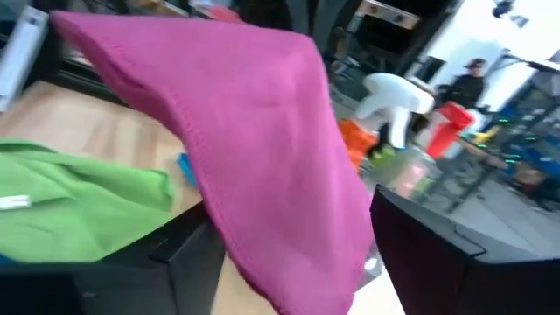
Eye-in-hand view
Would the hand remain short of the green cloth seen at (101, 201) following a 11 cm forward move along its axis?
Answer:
Yes
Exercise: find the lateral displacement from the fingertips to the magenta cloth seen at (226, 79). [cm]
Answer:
Looks like 2.7 cm to the left.
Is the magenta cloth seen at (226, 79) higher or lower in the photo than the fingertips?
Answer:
The magenta cloth seen at (226, 79) is higher in the photo.
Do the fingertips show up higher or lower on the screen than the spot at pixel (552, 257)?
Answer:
The fingertips are higher in the picture.
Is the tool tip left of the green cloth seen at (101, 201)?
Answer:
No
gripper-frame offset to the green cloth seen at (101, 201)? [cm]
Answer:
Shift 20.1 cm to the left, 9.7 cm down and 17.2 cm forward.
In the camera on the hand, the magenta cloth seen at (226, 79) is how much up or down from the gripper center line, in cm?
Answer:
Shift 4.7 cm up to line up.
